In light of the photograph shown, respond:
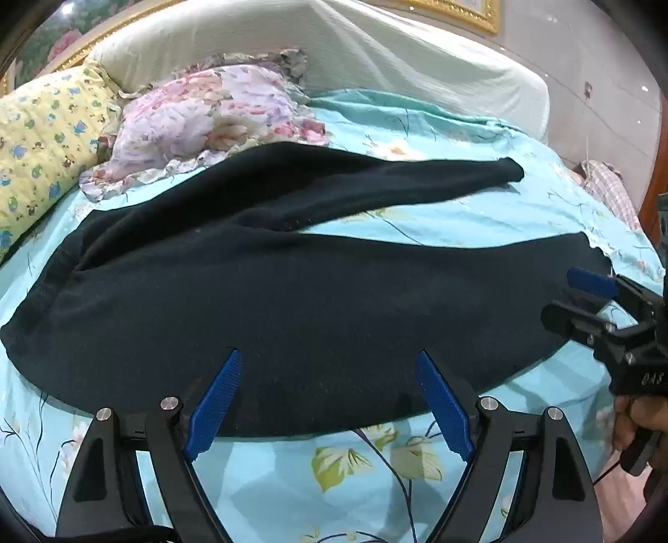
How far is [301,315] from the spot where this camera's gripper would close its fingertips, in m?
0.039

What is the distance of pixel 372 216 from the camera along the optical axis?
25.7 centimetres

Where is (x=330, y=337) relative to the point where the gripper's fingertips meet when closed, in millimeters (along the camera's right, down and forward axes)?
(1, -1, 22)

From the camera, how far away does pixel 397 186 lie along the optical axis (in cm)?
28.7

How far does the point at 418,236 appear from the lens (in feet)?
0.771

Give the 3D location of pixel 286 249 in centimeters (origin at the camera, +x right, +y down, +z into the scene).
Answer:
(-3.3, -2.5, 20.3)

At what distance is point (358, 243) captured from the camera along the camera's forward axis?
212 millimetres

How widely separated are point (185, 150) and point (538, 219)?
559mm

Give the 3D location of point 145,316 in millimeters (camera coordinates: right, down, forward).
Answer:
(-133, 26, 153)

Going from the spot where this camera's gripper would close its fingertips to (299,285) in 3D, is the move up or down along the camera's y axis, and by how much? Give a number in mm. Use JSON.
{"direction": "up", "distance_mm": 32}

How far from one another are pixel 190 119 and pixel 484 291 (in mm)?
480

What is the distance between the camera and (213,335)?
0.488 feet

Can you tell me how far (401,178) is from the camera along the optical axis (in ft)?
1.019

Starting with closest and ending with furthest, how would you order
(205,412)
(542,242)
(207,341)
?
1. (205,412)
2. (207,341)
3. (542,242)

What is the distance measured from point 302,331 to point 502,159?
1.367ft

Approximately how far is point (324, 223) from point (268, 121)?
0.265m

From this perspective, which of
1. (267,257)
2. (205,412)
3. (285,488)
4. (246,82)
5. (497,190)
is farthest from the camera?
(246,82)

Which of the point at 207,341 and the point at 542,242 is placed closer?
the point at 207,341

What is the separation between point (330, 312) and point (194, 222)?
0.564ft

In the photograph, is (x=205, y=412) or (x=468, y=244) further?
(x=468, y=244)

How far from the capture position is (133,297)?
163 mm

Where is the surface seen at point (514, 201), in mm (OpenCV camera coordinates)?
(276, -118, 296)

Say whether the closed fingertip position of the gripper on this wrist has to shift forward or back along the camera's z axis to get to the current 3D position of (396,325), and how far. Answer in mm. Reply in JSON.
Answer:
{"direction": "forward", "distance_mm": 30}

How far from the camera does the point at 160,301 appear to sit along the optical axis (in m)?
0.162

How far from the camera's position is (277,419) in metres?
0.118

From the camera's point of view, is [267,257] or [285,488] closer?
[285,488]

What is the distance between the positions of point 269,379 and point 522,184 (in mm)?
485
